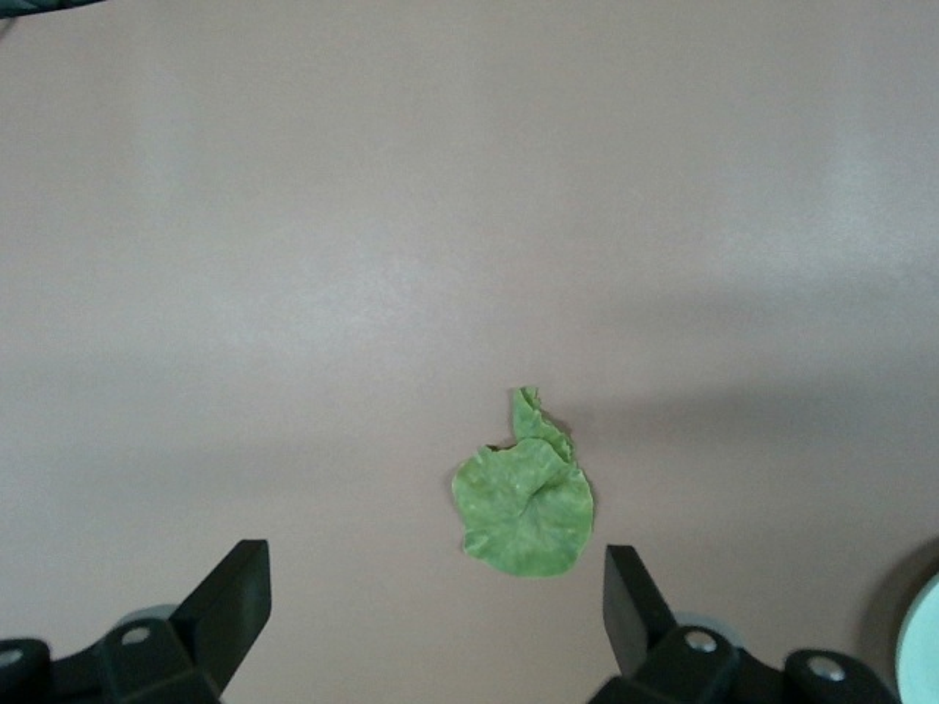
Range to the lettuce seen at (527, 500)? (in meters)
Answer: 0.42m
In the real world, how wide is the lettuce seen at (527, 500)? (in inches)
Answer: 4in
